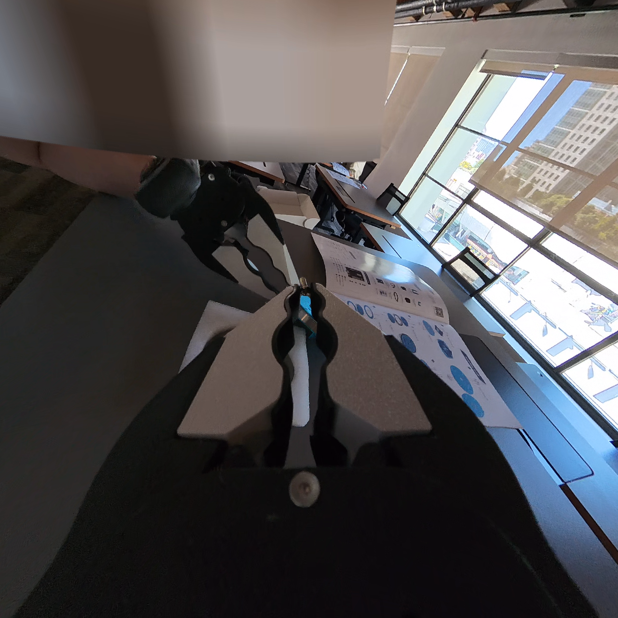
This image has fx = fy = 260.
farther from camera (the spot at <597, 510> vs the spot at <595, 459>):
spot at <595, 459>
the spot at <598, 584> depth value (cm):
25
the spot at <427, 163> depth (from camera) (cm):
461
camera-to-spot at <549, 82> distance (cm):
309
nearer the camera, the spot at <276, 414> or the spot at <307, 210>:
spot at <276, 414>
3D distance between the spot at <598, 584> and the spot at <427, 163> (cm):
552
